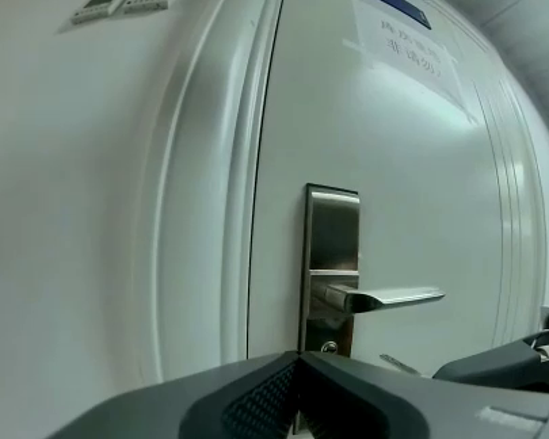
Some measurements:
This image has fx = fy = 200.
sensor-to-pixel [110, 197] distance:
19 centimeters
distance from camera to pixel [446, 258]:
26 centimeters
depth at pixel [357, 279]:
22 centimeters
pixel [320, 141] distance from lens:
25 centimeters
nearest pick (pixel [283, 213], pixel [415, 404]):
Pixel [415, 404]
